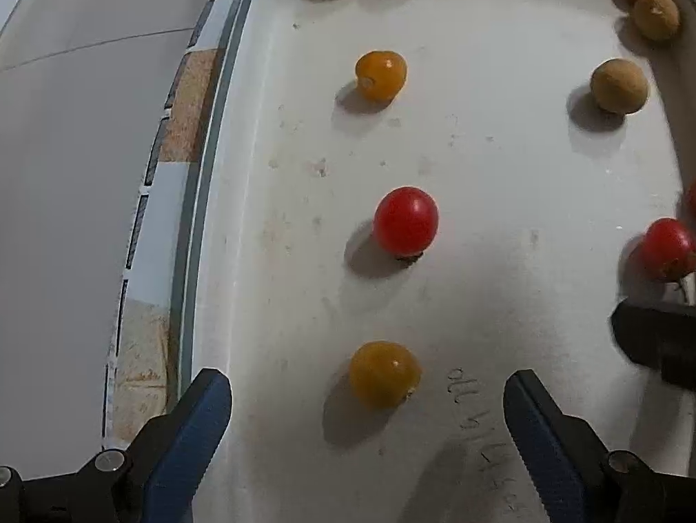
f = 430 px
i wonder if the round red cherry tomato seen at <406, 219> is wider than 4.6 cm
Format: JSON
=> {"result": false}
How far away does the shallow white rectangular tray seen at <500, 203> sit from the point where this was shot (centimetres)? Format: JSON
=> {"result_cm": 15.1}
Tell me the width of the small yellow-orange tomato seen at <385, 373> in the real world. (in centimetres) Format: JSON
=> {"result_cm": 2.2}
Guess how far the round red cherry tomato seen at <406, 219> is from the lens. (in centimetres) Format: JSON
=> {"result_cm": 13.3}
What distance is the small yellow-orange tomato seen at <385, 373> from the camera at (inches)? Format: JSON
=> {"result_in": 5.0}
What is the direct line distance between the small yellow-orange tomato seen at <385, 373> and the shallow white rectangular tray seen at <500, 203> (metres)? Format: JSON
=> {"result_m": 0.075}
